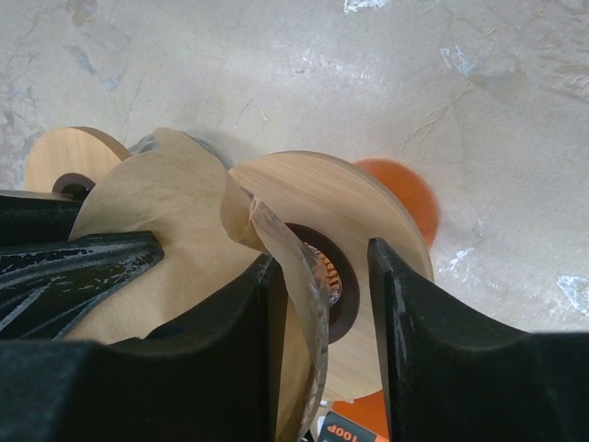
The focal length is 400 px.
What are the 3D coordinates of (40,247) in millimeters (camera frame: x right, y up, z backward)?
(-74, -8, -123)

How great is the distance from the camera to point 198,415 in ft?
0.21

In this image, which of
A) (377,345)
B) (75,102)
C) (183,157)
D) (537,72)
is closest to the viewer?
(183,157)

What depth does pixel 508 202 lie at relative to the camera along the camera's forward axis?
258 millimetres

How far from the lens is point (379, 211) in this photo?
155mm

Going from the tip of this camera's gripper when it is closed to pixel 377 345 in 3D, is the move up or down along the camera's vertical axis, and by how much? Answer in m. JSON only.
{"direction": "down", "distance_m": 0.022}

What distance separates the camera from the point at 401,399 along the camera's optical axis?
9.8 cm

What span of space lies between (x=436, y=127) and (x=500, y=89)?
0.147ft

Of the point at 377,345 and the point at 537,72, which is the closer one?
the point at 377,345

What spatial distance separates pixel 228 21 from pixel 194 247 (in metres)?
0.24

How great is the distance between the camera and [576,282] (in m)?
0.25

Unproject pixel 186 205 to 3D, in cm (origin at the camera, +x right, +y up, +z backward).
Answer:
(-3.4, 0.5, -12.9)

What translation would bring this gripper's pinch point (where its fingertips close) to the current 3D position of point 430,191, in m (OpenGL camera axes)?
(0.087, 0.050, -0.132)

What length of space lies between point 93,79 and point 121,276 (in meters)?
0.33

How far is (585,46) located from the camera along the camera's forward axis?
21.9cm

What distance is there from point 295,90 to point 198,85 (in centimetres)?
9.1

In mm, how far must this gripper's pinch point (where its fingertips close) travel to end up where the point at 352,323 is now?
33

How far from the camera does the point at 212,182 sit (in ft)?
0.40

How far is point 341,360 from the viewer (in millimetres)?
178

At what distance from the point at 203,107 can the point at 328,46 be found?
0.396 ft

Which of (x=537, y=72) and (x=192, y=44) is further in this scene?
(x=192, y=44)

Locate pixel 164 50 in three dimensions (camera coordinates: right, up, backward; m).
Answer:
(-0.110, 0.145, -0.350)

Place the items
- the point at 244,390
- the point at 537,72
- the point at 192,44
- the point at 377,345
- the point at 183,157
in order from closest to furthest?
the point at 244,390 → the point at 183,157 → the point at 377,345 → the point at 537,72 → the point at 192,44

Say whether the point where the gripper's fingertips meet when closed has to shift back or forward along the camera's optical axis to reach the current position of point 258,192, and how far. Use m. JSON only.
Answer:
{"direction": "forward", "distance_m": 0.027}

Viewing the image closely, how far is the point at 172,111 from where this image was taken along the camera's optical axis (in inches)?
14.27

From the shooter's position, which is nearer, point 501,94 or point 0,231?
point 0,231

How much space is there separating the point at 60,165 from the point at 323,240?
19.2 cm
